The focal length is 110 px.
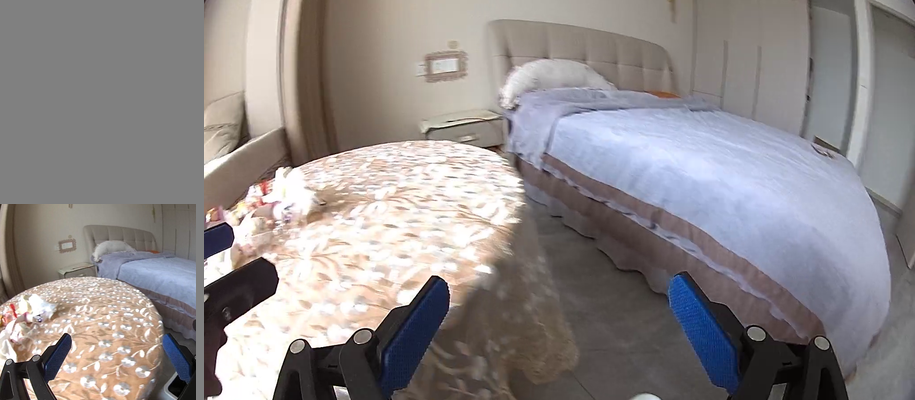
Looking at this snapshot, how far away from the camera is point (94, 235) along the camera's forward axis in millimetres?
1557

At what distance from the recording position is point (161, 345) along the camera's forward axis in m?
0.192

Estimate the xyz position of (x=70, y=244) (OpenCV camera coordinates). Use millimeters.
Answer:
(-444, -875, 1537)

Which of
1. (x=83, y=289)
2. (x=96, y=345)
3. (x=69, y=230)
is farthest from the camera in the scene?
(x=69, y=230)

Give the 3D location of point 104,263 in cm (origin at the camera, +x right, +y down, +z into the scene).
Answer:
(7.7, -48.3, 136.4)

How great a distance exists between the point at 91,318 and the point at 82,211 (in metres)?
1.840

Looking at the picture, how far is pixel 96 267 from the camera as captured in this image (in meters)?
1.524

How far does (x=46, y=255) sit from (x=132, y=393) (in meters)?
1.718

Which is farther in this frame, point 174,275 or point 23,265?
point 23,265

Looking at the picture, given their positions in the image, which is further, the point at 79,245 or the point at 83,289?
the point at 79,245

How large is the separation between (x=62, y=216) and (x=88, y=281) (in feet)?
4.734

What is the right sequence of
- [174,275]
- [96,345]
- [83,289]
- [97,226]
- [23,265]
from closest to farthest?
[96,345]
[83,289]
[174,275]
[23,265]
[97,226]

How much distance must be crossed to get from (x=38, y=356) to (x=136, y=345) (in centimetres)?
19.1

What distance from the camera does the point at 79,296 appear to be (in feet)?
1.456

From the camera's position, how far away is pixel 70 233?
1.456 meters

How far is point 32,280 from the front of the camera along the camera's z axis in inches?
55.93

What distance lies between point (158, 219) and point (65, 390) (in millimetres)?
3733

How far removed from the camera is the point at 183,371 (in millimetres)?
51

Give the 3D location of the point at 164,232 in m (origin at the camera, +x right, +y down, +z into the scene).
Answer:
(1.927, -2.184, 2.540)

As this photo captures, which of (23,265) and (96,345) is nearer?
(96,345)

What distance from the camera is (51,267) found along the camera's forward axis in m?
1.522

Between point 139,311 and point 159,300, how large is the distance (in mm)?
685

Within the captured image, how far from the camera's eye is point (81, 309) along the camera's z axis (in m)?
0.359
